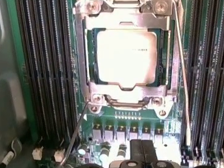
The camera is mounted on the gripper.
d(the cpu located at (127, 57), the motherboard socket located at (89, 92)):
5 centimeters
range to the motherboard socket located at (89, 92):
19 centimeters
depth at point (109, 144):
21 centimeters
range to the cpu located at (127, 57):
17 centimeters
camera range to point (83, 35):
18 centimeters
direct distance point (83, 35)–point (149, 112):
8 centimeters
